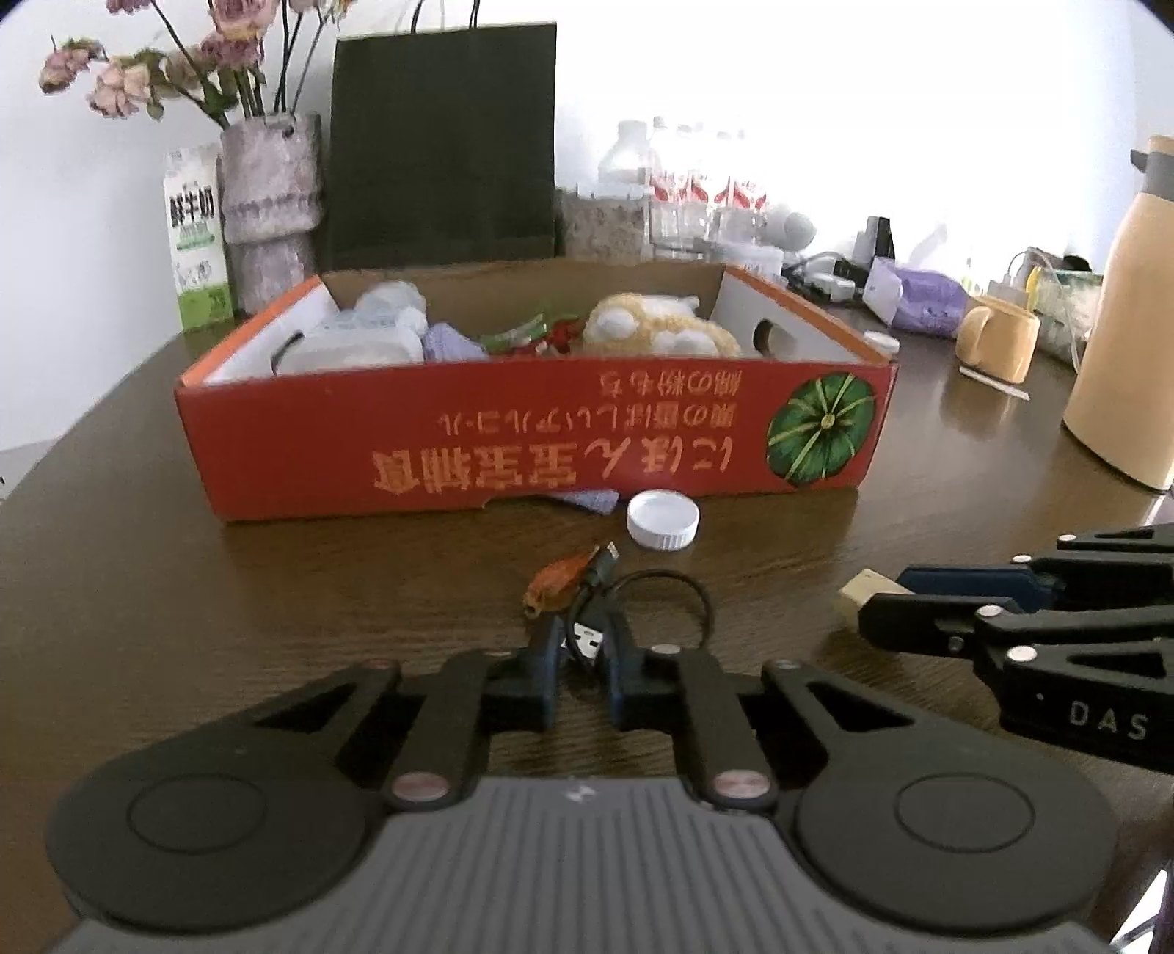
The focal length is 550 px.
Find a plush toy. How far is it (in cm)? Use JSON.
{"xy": [661, 327], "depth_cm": 31.7}
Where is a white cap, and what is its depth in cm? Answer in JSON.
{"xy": [662, 519], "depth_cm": 22.7}
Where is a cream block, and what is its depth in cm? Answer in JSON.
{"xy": [863, 591], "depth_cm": 17.6}
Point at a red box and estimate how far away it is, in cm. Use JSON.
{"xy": [514, 448], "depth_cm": 22.3}
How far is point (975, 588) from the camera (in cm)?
15.5
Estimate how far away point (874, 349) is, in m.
0.24
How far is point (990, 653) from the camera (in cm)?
11.2
